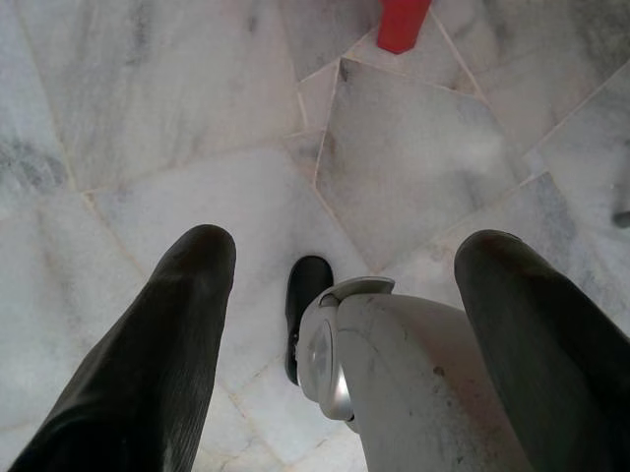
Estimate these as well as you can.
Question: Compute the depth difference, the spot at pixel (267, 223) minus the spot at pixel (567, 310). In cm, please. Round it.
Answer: About 55 cm.

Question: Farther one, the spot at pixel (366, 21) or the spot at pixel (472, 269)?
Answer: The spot at pixel (366, 21) is further away.

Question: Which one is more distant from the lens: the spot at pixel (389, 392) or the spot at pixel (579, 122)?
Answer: The spot at pixel (579, 122), it's more distant.

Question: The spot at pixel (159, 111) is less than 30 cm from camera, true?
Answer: No

